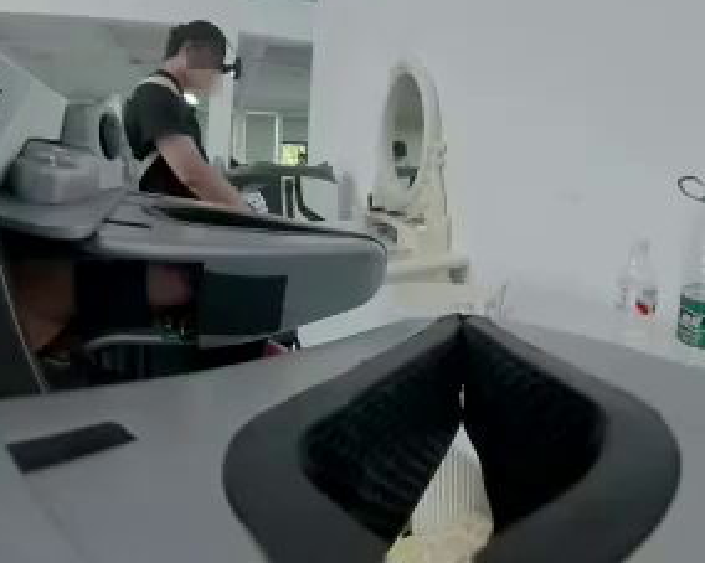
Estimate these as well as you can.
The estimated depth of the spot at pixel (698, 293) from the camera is 39.1 centimetres.
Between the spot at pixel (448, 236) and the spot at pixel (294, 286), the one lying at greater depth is the spot at pixel (448, 236).
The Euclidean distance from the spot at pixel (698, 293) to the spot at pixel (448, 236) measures 98.2 centimetres.
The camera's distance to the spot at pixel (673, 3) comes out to 39.5 centimetres.
